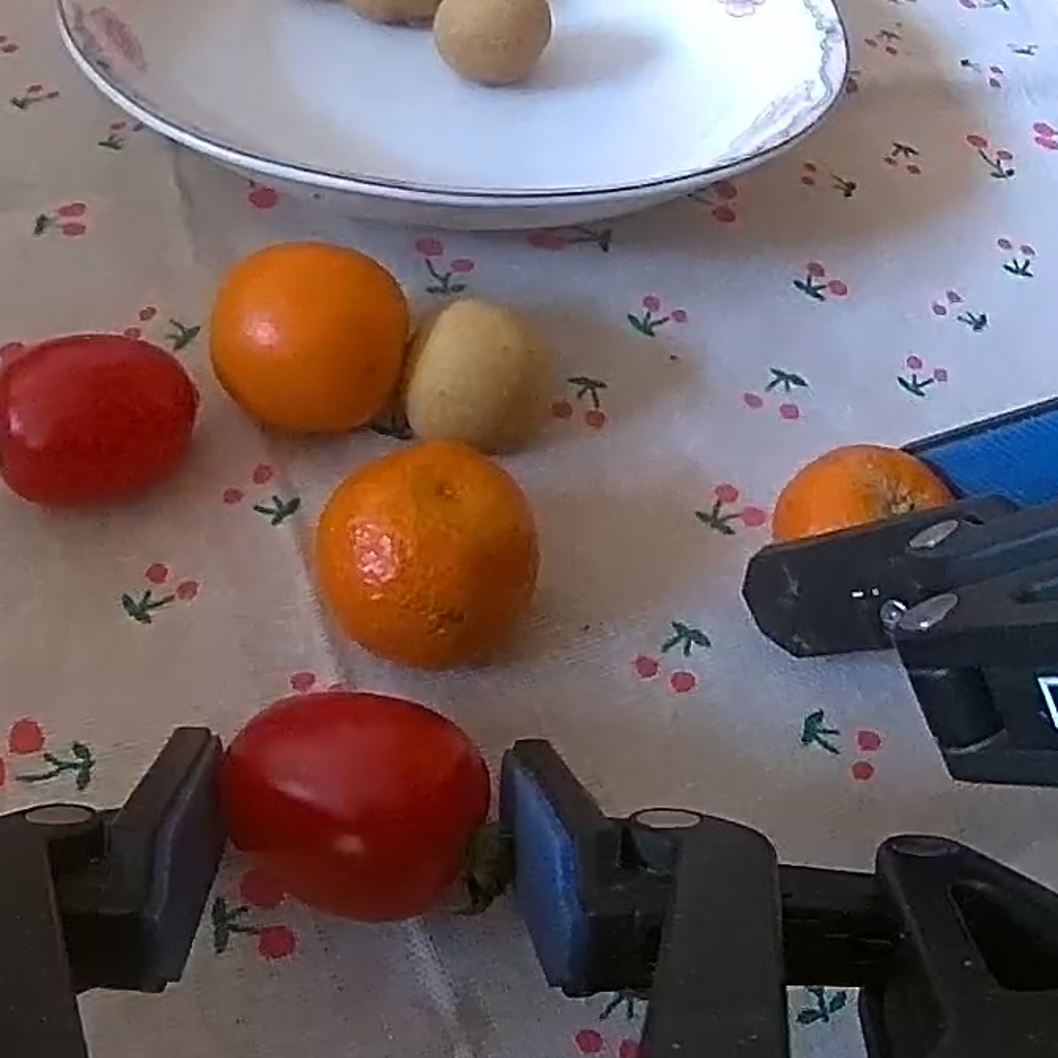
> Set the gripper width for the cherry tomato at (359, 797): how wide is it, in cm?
3.2 cm
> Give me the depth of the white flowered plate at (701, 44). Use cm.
27.5 cm
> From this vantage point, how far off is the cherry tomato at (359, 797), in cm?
13.7 cm
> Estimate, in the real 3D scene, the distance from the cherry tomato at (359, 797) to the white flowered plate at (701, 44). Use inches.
8.7 in
